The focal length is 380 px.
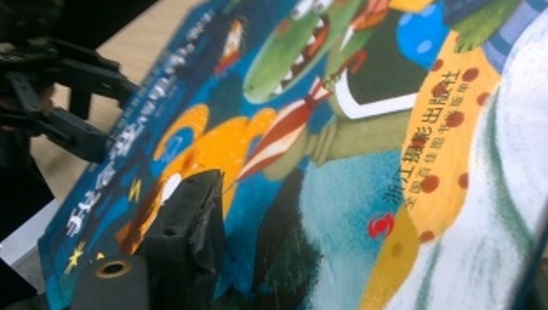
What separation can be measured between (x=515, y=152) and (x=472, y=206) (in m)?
0.01

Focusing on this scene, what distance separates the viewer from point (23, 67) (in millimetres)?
269

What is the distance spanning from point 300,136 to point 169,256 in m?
0.05

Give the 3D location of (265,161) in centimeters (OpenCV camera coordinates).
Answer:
(-0.3, 0.2, 11.8)

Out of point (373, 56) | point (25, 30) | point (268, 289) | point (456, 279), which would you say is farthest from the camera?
point (25, 30)

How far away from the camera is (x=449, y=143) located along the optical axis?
72 mm

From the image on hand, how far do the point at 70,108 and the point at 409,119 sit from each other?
12.40 inches

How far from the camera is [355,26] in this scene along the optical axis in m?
0.13

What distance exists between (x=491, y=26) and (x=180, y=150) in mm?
141

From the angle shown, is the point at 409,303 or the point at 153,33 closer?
the point at 409,303

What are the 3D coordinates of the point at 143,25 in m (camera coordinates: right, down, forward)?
(-0.191, -0.189, 0.564)

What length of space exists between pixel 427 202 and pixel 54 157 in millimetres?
379

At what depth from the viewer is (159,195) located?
17.5cm

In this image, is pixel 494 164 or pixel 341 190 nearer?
pixel 494 164

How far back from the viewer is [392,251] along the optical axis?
0.220ft

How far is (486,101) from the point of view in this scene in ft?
0.23

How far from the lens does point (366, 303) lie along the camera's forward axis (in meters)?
0.07

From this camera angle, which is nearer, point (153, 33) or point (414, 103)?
point (414, 103)

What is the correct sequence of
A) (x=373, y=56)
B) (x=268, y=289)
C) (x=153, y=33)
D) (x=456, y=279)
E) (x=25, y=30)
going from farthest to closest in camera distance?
(x=153, y=33) > (x=25, y=30) > (x=373, y=56) > (x=268, y=289) > (x=456, y=279)

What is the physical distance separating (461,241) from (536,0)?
2.10 inches

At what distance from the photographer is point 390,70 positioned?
0.310 ft

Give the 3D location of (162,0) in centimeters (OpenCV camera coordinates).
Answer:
(-17.9, -24.7, 61.9)

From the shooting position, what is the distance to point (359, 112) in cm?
9.4
